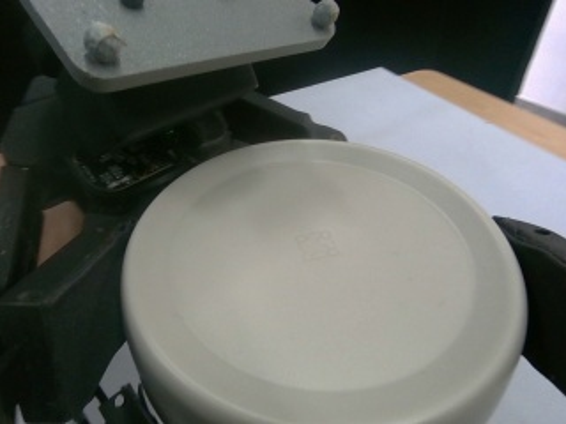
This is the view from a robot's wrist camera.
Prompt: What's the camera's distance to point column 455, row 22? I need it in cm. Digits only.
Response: 120.6

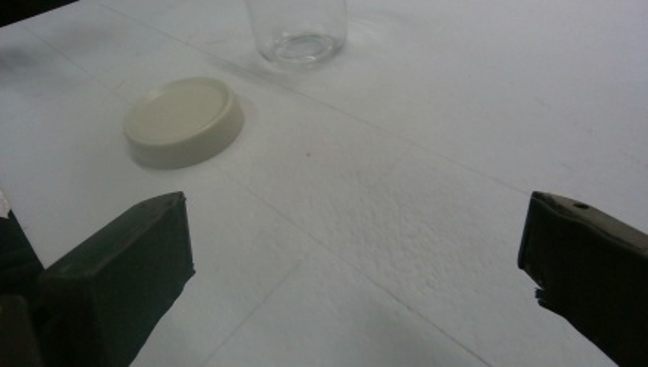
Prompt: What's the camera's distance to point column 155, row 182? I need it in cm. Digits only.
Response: 22.2

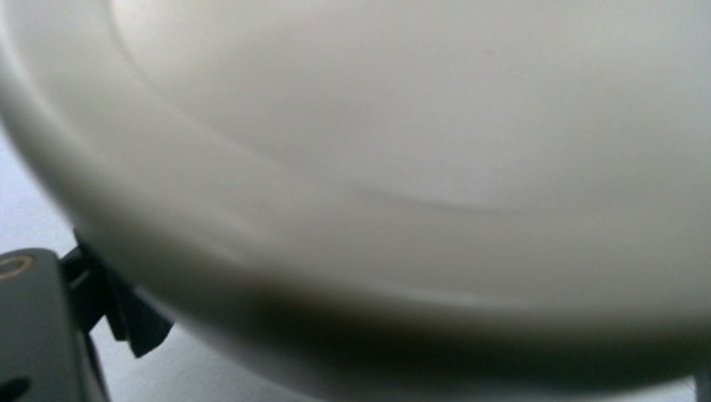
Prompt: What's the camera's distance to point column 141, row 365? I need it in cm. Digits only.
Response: 11.2

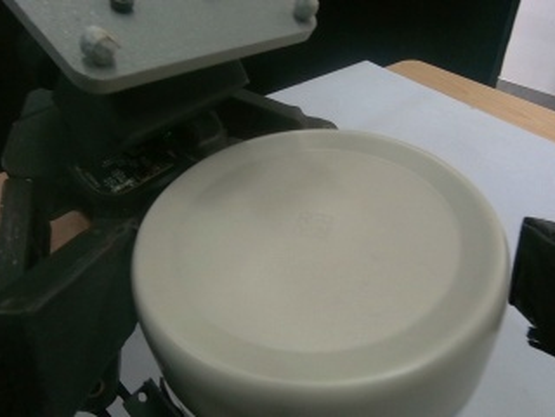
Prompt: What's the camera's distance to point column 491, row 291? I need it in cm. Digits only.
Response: 6.9

